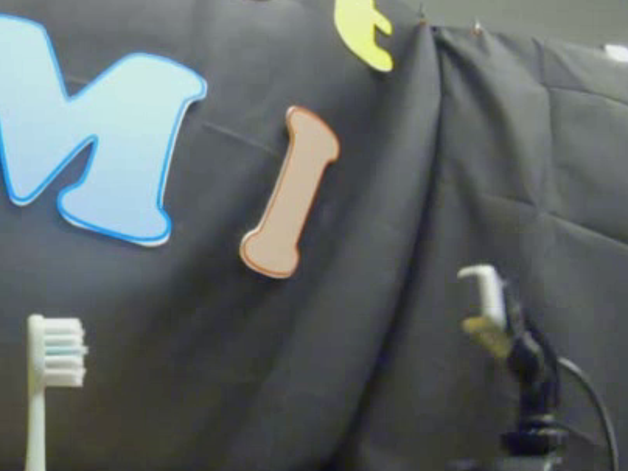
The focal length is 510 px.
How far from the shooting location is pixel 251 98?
84.4 cm

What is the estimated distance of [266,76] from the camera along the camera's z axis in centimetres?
87.1

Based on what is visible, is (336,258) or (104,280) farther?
(336,258)

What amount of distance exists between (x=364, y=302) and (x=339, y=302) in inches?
3.22

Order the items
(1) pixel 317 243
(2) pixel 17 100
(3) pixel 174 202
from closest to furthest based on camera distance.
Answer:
1. (2) pixel 17 100
2. (3) pixel 174 202
3. (1) pixel 317 243

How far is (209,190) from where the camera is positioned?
2.568ft

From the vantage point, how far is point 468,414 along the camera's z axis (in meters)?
0.947

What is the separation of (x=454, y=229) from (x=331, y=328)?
414mm

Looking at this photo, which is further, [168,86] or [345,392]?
[345,392]

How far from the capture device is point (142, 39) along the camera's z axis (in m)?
0.701

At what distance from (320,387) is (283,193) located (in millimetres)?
452

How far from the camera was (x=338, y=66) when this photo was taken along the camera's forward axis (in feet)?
3.330

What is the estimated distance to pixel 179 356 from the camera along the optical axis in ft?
2.473

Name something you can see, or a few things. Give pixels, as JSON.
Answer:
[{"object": "pale toothbrush", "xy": [41, 468]}]

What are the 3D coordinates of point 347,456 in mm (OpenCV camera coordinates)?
(115, 535, 1047)

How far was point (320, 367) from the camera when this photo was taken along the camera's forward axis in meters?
1.000

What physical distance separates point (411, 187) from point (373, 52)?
1.160 feet

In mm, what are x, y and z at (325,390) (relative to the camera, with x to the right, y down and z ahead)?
(39, 358, 1024)
